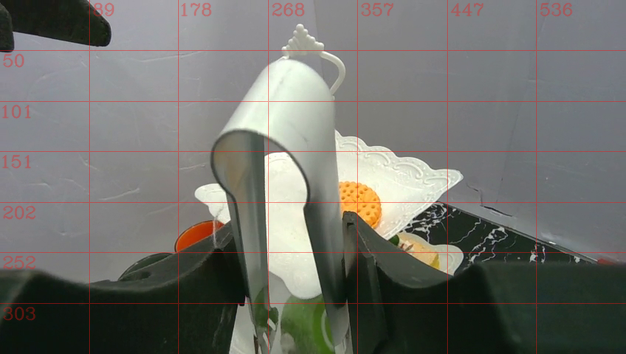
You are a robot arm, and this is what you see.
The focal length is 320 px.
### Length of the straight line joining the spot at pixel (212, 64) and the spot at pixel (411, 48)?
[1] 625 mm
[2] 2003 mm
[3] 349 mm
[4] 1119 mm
3

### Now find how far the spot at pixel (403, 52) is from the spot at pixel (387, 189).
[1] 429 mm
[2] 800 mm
1

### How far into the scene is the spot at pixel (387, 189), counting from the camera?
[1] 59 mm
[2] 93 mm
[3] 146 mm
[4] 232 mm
4

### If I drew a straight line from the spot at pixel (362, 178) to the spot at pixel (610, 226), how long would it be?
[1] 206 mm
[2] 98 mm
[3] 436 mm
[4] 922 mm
3

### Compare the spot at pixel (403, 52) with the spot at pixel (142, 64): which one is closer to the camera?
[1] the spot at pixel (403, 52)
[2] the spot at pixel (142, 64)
2

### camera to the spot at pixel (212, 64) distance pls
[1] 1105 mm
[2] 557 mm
2

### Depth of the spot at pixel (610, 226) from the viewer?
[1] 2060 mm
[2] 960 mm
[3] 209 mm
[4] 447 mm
4

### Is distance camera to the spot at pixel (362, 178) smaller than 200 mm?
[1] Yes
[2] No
2

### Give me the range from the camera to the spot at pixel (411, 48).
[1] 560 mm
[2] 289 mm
1

